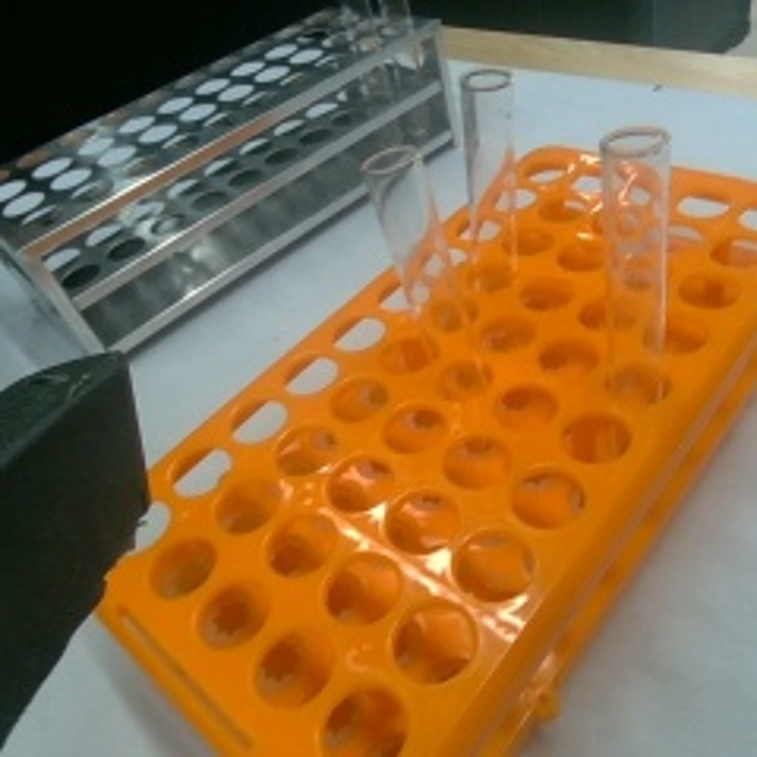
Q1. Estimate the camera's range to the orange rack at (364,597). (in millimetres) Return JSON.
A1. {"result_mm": 163}

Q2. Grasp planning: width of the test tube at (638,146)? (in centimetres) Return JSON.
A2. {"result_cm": 1.3}

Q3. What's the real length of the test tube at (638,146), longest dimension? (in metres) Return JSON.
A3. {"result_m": 0.070}

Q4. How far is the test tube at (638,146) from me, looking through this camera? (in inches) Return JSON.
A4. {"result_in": 5.9}

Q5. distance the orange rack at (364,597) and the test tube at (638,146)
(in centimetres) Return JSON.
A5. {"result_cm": 12.1}

